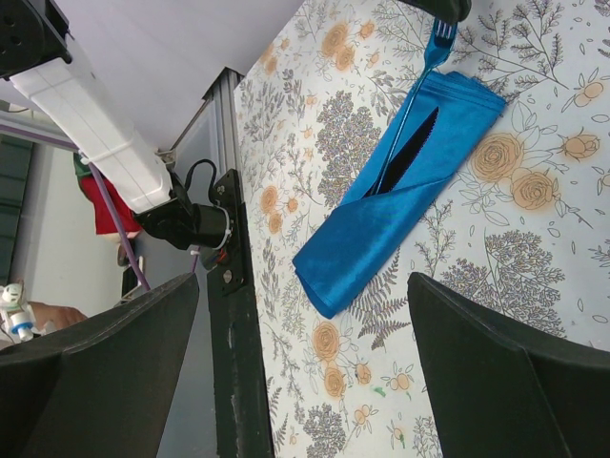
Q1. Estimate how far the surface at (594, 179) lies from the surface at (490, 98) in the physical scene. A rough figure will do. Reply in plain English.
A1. ~94 millimeters

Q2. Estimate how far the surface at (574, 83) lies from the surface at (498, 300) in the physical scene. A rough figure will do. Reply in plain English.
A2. ~160 millimeters

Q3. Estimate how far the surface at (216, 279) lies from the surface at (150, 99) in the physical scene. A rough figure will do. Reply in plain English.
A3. ~394 millimeters

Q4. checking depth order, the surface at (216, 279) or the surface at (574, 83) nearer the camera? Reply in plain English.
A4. The surface at (574, 83) sits closer.

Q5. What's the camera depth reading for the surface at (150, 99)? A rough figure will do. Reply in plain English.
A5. The camera is 727 millimeters from the surface at (150, 99).

